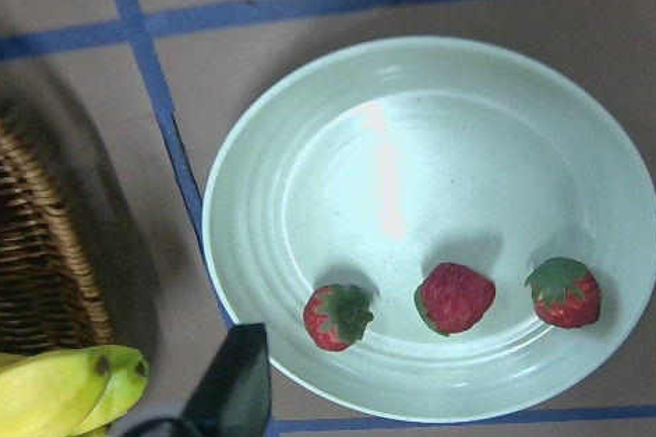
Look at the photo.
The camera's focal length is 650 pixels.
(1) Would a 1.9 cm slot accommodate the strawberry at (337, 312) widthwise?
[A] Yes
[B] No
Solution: B
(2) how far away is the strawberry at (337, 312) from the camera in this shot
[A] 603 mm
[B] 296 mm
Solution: B
